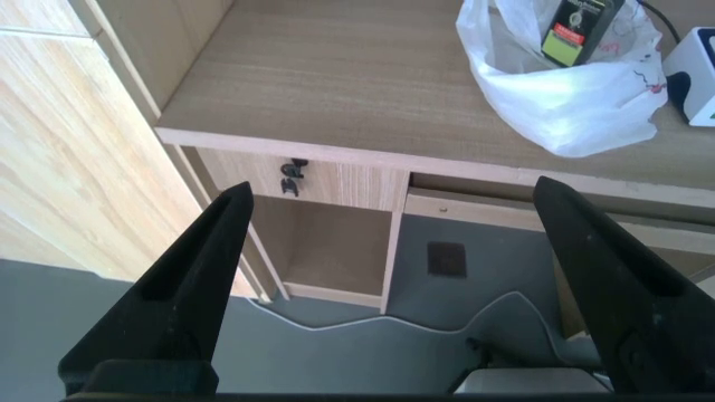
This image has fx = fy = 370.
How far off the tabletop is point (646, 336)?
24.2 centimeters
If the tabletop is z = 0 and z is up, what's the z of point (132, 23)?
9.5 centimeters
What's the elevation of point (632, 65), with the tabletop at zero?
8.1 centimeters
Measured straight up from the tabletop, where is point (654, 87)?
6.0 centimeters
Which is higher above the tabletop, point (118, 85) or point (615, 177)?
Point (118, 85)
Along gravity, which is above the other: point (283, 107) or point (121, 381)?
Point (121, 381)
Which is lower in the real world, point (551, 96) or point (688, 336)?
Point (551, 96)
